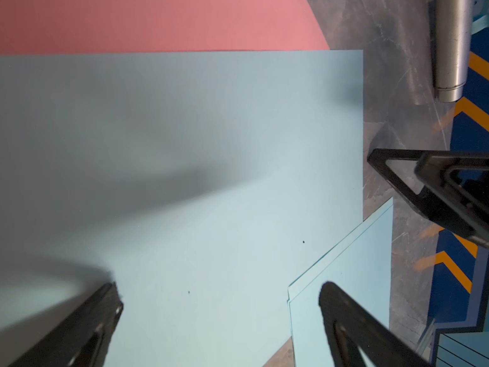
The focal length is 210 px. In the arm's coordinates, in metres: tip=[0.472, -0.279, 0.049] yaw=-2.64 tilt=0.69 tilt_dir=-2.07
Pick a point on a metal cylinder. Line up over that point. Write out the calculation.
Metal cylinder: at (452, 44)
Going straight down, the gripper lands at: (190, 264)
Gap right in the picture ≈ 0.367 m
Gap up in the picture ≈ 0.184 m
Picture right, in the arm's axes = (cos(yaw), sin(yaw)) = (cos(-2.64), sin(-2.64)) = (-0.877, -0.481)
Picture up, in the arm's axes = (-sin(yaw), cos(yaw)) = (0.481, -0.877)
Move = gap right · picture right + gap up · picture up = 0.367 · (-0.877, -0.481) + 0.184 · (0.481, -0.877) = (-0.233, -0.338) m
Target = tip + move = (0.472, -0.279) + (-0.233, -0.338) = (0.239, -0.617) m
Length of the move = √((-0.233)² + (-0.338)²) = 0.411 m
Lined up before moving (within 0.02 m)? 0.411 ≥ 0.02, so no
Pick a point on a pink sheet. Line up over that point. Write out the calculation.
Pink sheet: at (121, 17)
Going straight down, the gripper lands at: (190, 264)
Gap right in the picture ≈ -0.030 m
Gap up in the picture ≈ 0.111 m
Picture right, in the arm's axes = (cos(yaw), sin(yaw)) = (cos(-2.64), sin(-2.64)) = (-0.877, -0.481)
Picture up, in the arm's axes = (-sin(yaw), cos(yaw)) = (0.481, -0.877)
Move = gap right · picture right + gap up · picture up = -0.030 · (-0.877, -0.481) + 0.111 · (0.481, -0.877) = (0.080, -0.083) m
Target = tip + move = (0.472, -0.279) + (0.080, -0.083) = (0.552, -0.362) m
Length of the move = √(0.080² + (-0.083)²) = 0.115 m
Lined up before moving (within 0.02 m)? 0.115 ≥ 0.02, so no
